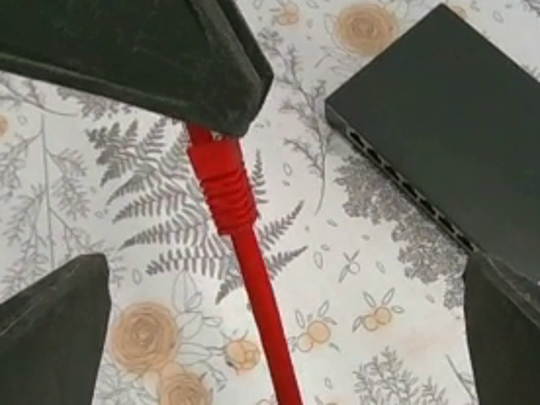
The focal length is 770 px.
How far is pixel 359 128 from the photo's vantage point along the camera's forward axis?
1.452ft

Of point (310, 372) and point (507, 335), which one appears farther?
point (310, 372)

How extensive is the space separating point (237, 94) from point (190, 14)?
1.8 centimetres

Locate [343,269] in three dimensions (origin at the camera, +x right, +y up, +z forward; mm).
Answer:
(42, -38, 442)

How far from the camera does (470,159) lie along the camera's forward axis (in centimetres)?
43.0

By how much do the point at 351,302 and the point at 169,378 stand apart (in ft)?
0.358

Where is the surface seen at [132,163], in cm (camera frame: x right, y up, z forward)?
(-8.5, 2.4, 47.7)

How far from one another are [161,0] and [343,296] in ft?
1.013

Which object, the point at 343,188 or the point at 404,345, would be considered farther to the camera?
the point at 343,188

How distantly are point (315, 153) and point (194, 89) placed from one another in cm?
31.7

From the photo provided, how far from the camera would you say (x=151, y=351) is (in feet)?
1.429

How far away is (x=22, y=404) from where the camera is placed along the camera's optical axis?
104 mm

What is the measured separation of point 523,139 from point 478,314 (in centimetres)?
31.6

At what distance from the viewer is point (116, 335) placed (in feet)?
1.444

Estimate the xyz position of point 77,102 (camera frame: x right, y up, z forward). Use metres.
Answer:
(-0.124, 0.064, 0.495)

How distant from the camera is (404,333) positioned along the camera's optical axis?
0.426m

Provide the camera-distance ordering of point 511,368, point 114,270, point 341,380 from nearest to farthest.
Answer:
1. point 511,368
2. point 341,380
3. point 114,270

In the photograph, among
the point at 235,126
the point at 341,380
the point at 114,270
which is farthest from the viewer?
the point at 114,270

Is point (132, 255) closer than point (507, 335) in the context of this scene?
No

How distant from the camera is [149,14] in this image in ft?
0.489

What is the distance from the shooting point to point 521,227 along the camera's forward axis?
0.414m

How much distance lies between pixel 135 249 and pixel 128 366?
2.68 inches

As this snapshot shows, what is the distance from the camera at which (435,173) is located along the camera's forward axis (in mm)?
429
